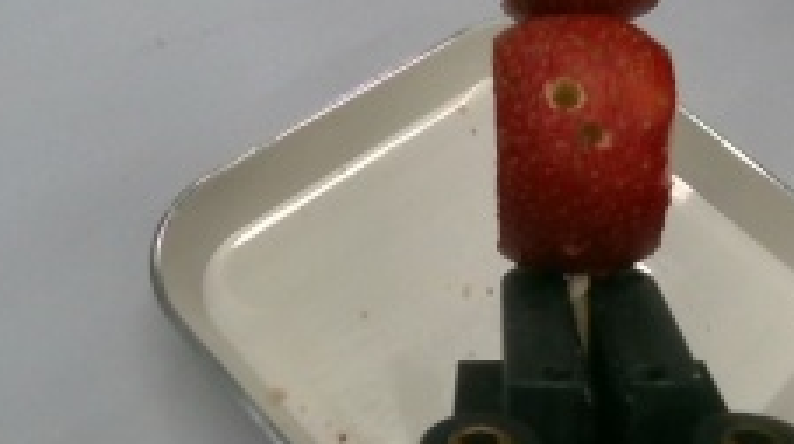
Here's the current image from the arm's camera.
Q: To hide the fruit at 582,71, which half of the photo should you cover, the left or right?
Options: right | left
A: right
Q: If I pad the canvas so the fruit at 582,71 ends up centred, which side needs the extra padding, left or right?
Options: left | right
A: right
